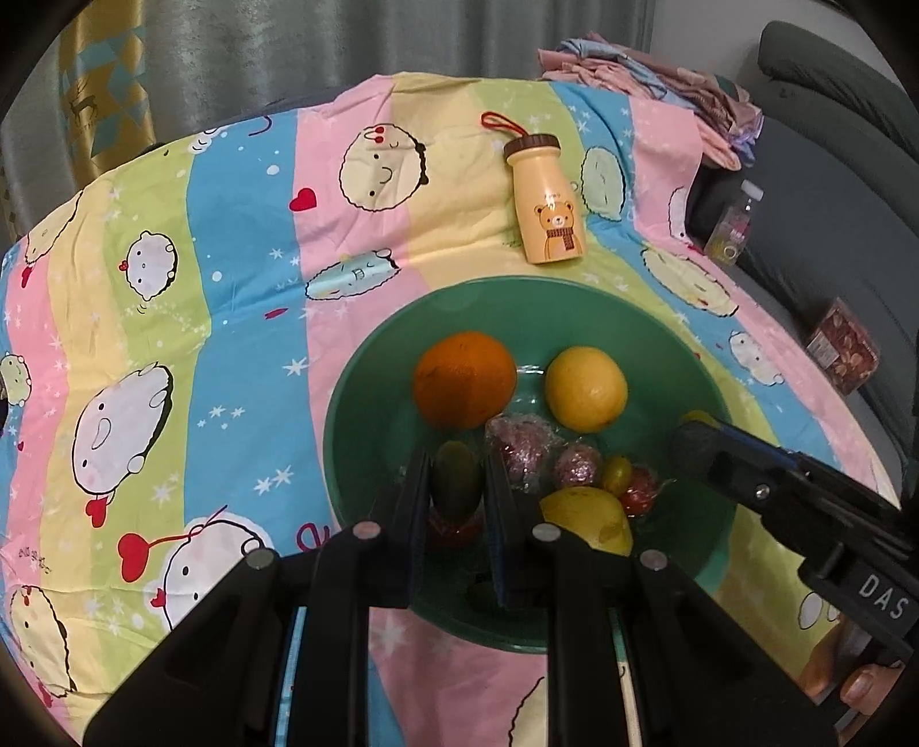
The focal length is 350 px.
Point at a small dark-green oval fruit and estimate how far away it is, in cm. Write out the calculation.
Pixel: (458, 478)
Opposite edges: (457, 441), (457, 526)
Size in pixels = 526 - 441 = 85 px
Real size ~ 2.9 cm
Distance = focal length * real size / size in pixels = 350 * 2.9 / 85 = 11.9 cm
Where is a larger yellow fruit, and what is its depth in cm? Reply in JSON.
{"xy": [585, 385], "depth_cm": 20.6}
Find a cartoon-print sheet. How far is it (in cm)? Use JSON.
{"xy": [180, 335], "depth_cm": 30.1}
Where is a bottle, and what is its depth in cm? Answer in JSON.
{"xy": [544, 198], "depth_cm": 31.8}
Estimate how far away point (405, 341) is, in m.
0.202
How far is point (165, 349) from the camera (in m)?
0.291
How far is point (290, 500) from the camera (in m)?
0.197
